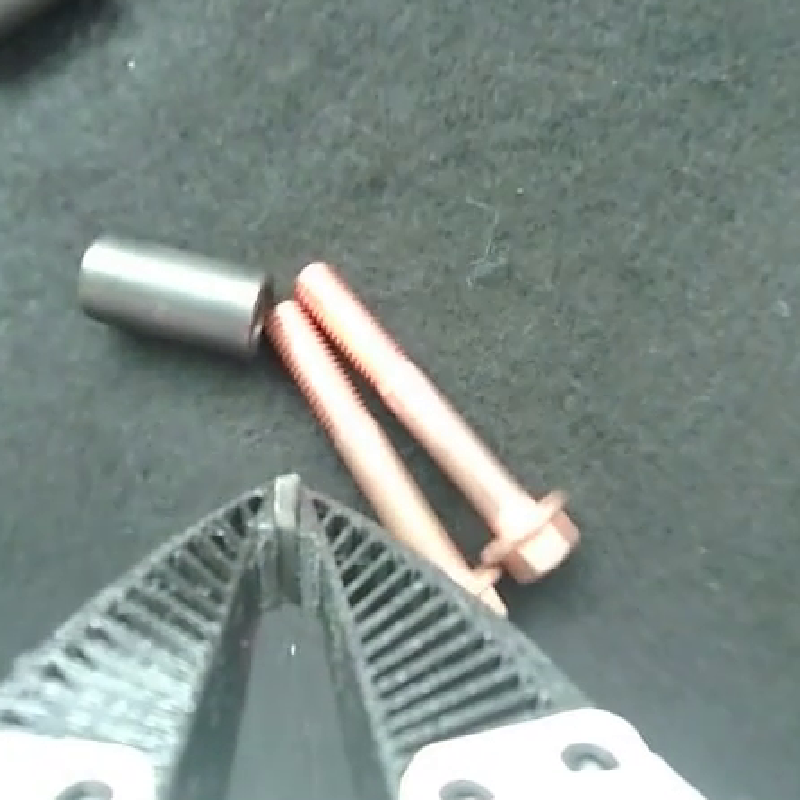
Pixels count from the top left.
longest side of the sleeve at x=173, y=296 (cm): 3.6
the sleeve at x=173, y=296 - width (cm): 1.8
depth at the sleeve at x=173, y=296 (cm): 15.7
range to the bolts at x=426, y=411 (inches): 6.2
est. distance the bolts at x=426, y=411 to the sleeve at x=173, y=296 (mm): 53
